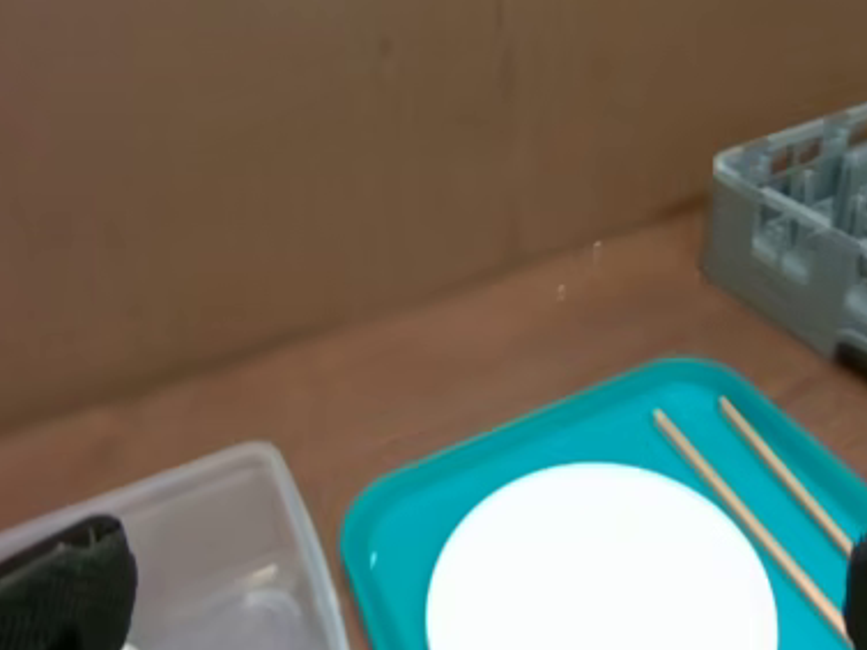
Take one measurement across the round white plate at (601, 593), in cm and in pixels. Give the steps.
Actual size ≈ 18.5 cm
Edge pixels: (431, 585), (769, 585)
Size in the image = 769 − 431 = 338 px
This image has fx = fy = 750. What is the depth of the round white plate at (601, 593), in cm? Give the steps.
Depth = focal length × actual size ÷ size in the image = 750 × 18.5 ÷ 338 = 41.1 cm
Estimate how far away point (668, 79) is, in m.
0.68
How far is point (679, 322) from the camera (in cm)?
62.9
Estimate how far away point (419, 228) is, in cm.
65.2
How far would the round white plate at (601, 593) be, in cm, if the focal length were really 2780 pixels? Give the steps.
Depth = focal length × actual size ÷ size in the image = 2780 × 18.5 ÷ 338 = 152.2 cm
